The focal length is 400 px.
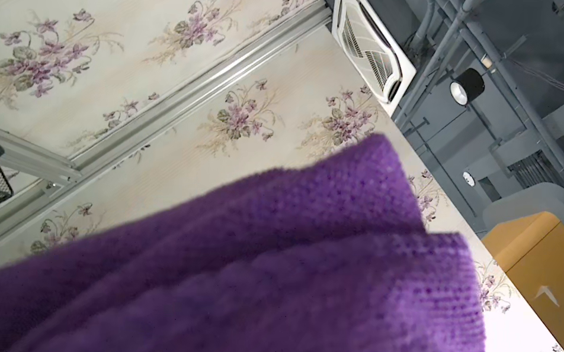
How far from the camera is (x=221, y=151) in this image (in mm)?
847

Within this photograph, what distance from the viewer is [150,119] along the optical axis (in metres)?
0.838

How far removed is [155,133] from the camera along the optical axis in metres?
0.848

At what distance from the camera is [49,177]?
2.518 feet

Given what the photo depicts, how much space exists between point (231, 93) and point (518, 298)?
72.1 cm

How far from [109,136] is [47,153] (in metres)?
0.102

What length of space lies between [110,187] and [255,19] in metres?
0.396

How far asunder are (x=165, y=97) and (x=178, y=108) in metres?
0.026

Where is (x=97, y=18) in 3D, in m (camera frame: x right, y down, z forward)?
(-0.223, -0.183, 0.615)

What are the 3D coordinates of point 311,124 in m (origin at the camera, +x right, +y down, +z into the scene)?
(0.068, -0.097, 0.851)

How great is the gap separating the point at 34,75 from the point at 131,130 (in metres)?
0.209

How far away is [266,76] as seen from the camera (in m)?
0.872

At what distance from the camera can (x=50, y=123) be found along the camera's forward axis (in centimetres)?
72.0

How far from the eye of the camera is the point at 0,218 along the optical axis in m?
0.817

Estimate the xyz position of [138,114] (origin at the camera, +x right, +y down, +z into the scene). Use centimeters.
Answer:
(-24.4, -9.7, 82.8)

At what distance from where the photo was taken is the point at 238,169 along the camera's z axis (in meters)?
0.840

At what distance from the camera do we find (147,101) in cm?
81.6

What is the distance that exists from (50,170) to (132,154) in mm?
132
